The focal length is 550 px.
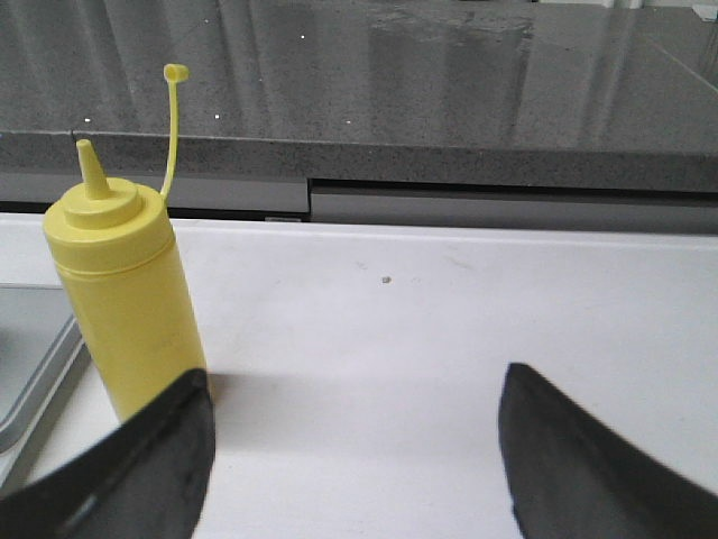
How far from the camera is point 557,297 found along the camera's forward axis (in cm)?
48.9

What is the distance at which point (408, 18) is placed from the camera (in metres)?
0.902

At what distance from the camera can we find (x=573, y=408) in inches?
3.64

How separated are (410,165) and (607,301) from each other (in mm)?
214

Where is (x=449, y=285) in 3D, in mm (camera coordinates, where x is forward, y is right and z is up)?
(502, 85, -26)

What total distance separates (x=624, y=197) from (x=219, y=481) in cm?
46.8

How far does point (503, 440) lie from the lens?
4.39 inches

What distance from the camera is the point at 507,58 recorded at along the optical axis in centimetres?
73.3

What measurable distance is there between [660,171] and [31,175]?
612 mm

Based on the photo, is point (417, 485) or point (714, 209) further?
point (714, 209)

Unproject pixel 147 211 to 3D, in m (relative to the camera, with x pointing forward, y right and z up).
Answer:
(0.291, -0.109, 0.024)

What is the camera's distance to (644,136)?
1.741ft

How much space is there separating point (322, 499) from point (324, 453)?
3.1cm

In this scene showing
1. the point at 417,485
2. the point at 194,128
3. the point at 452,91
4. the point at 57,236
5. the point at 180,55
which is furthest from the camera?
the point at 180,55

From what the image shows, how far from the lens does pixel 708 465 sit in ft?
1.167

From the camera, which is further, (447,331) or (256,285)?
(256,285)

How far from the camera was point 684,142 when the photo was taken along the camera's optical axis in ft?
1.711

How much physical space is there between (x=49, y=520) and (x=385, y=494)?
0.996 feet

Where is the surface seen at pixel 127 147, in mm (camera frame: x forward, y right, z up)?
(538, -221, 105)

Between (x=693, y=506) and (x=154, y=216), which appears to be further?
(x=154, y=216)

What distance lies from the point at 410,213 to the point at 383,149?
88 millimetres

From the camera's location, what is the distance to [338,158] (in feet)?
1.731

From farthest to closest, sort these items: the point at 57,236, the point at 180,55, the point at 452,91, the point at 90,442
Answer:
the point at 180,55
the point at 452,91
the point at 90,442
the point at 57,236
